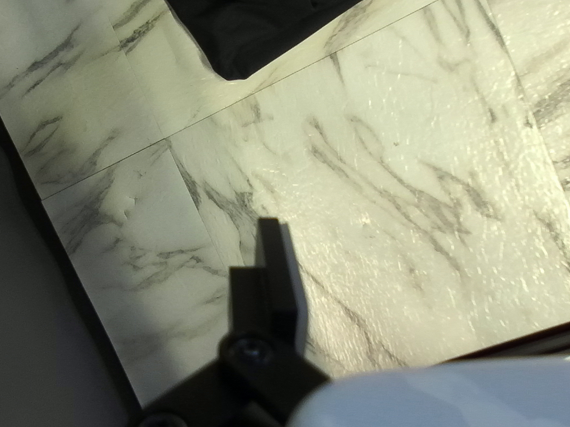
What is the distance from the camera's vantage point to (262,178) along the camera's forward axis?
1.824 feet

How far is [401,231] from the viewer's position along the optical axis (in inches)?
21.60

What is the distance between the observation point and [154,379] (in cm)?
59.9

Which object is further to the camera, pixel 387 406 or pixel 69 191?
pixel 69 191

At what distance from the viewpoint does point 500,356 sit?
561mm

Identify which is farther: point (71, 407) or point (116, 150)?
point (116, 150)

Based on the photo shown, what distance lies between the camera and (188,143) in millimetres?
559

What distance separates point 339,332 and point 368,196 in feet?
0.445

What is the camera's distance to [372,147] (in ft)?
1.773

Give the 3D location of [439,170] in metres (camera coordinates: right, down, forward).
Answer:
(0.135, -0.038, 0.537)

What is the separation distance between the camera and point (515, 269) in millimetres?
542

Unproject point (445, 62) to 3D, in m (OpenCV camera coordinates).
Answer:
(0.136, -0.129, 0.523)

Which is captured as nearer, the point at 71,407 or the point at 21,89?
the point at 71,407

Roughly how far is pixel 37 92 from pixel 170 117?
144 millimetres

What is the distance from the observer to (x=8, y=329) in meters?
0.492

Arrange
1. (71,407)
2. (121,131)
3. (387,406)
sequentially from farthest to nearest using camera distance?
(121,131) → (71,407) → (387,406)

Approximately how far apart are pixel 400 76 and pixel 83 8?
0.307 m

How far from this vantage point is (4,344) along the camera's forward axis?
479 millimetres

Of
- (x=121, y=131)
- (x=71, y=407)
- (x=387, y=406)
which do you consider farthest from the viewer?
(x=121, y=131)

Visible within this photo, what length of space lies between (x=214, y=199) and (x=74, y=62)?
7.68 inches

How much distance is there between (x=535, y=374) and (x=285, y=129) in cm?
47.4

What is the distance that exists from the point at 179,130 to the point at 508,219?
0.310 metres

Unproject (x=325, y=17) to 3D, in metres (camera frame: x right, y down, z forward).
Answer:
(0.034, -0.170, 0.519)
